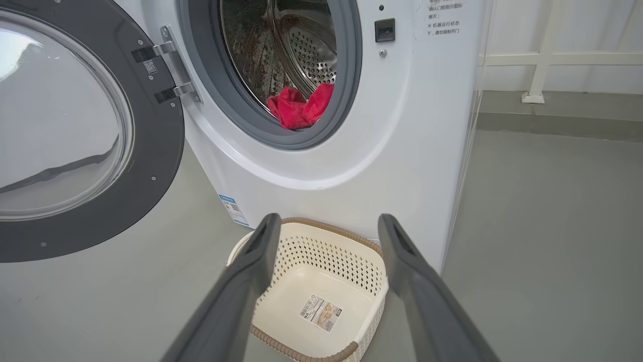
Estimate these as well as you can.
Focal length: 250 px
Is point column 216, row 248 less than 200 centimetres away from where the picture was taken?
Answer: Yep.
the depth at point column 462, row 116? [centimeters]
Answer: 25.7 centimetres from the camera.
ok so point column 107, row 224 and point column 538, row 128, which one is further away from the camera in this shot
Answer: Farther: point column 538, row 128
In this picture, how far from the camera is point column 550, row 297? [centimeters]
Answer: The camera is 42.1 centimetres from point column 550, row 297.
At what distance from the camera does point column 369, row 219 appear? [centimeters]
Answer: The depth is 43.2 centimetres.
